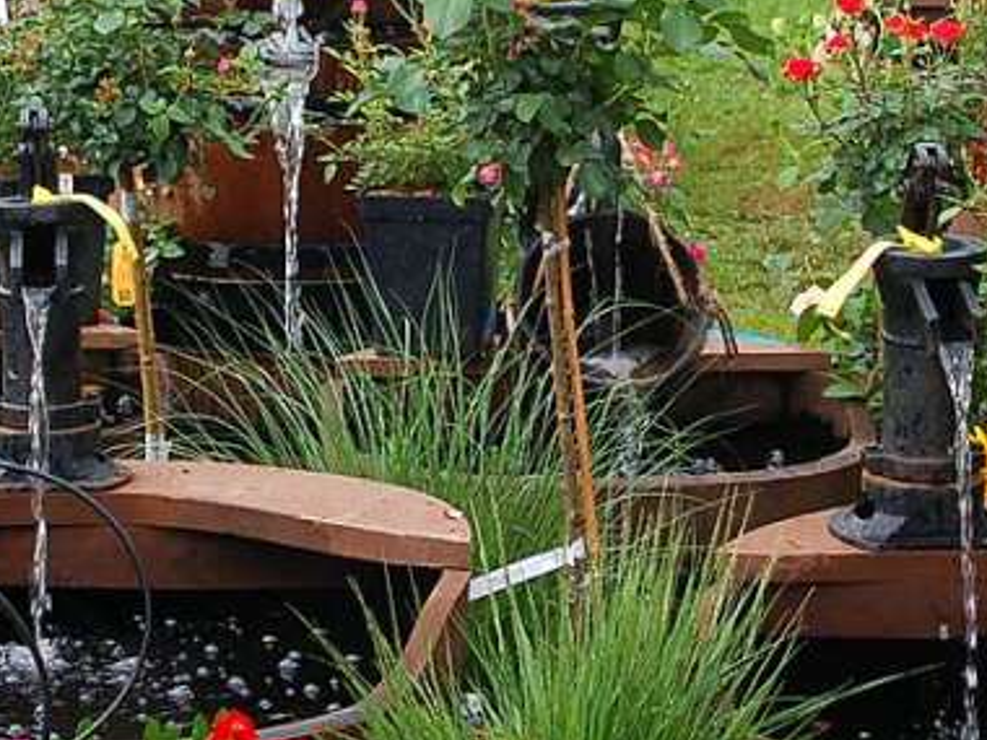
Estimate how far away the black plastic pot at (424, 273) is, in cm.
508.2
